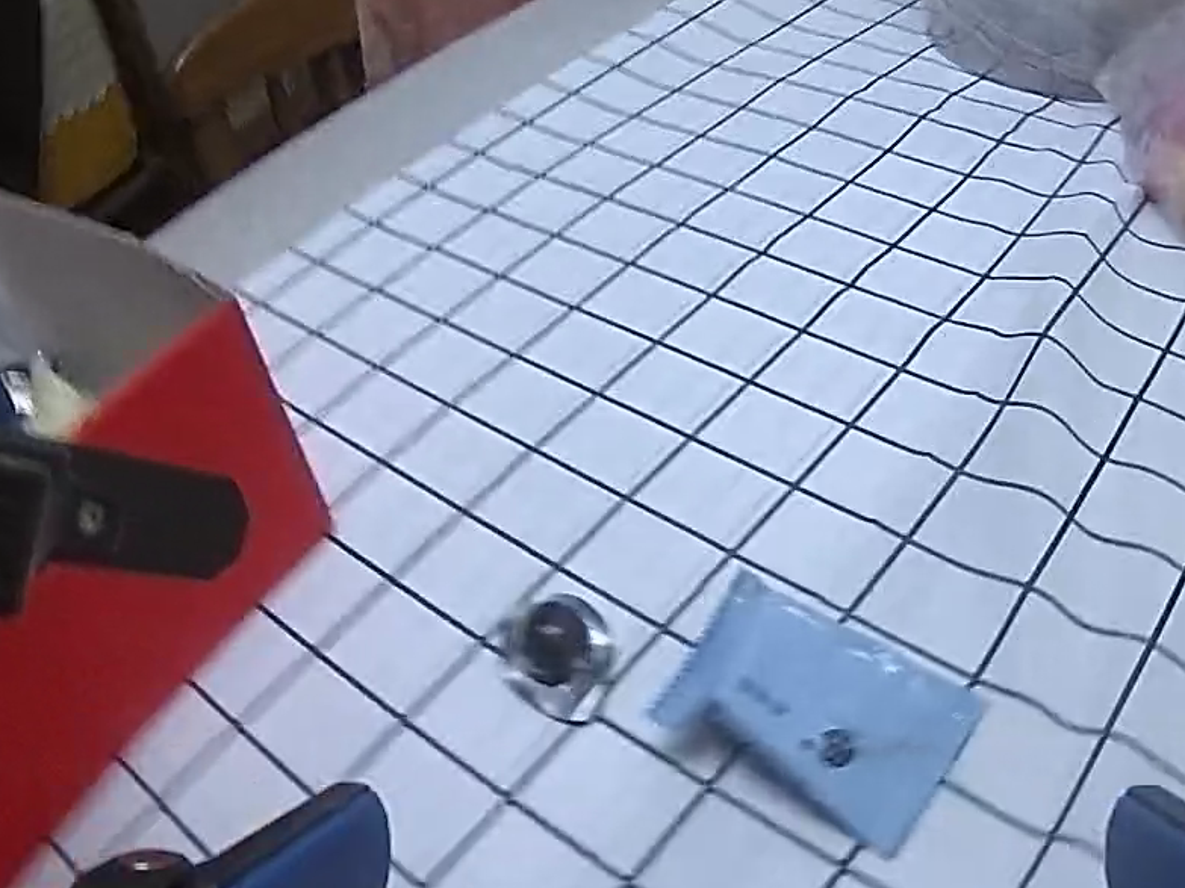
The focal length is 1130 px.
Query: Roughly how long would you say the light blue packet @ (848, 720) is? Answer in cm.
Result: ~8.2 cm
